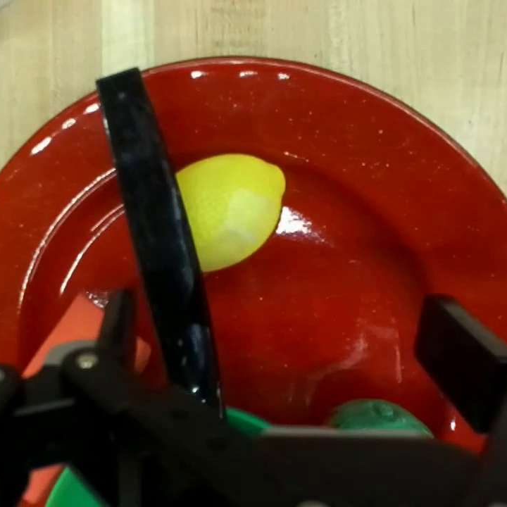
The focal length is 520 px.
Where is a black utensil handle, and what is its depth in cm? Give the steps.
Location: (163, 240)
Edge pixels: (133, 251), (192, 236)
Span in the image = √((192 - 133)² + (251 - 236)²) = 61 px
Real span ≈ 2.0 cm
Depth = focal length · real span / span in the image = 520 · 2.0 / 61 = 17.0 cm
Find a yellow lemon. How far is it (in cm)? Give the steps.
Location: (237, 212)
Edge pixels: (224, 154), (251, 254)
Span in the image = √((251 - 224)² + (254 - 154)²) = 104 px
Real span ≈ 4.3 cm
Depth = focal length · real span / span in the image = 520 · 4.3 / 104 = 21.5 cm
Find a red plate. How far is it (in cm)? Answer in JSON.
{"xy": [367, 120], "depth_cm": 20.6}
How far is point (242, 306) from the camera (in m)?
0.23
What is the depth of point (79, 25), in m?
0.25
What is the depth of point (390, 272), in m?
0.22
